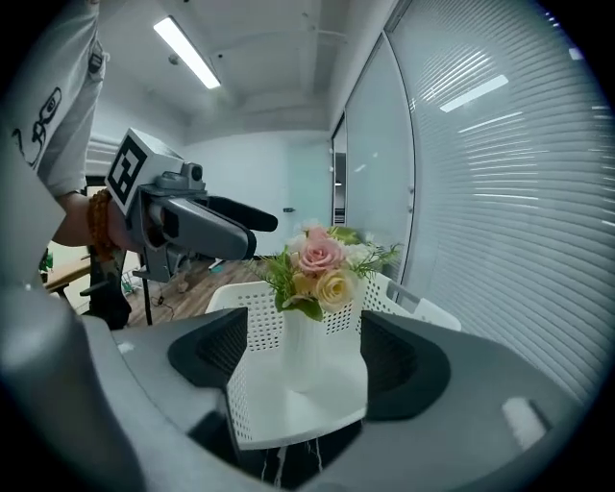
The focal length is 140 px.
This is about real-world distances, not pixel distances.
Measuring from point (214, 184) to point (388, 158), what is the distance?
119.40 inches

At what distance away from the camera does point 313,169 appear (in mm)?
2511

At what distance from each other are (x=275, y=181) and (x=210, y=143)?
1.665 meters

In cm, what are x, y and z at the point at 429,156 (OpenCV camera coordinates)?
(56.2, -39.6, 48.3)

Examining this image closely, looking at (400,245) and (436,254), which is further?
(400,245)

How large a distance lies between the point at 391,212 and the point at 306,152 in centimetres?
224.9

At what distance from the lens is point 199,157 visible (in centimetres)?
238.5

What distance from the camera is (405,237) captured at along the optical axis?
2.288 ft

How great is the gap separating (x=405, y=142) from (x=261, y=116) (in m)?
2.856

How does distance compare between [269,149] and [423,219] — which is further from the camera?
[269,149]

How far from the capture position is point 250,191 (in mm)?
2602

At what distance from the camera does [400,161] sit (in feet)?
2.235

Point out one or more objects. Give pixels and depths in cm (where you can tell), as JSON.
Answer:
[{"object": "flowers", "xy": [322, 264]}, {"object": "basket", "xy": [255, 328], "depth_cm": 31.4}]

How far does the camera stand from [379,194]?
3.132 feet

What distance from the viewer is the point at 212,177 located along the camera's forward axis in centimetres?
250.6

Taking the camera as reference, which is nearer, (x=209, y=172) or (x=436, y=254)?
(x=436, y=254)

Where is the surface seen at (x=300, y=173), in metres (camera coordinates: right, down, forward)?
(-0.105, -1.285, 2.528)

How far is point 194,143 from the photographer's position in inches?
90.61
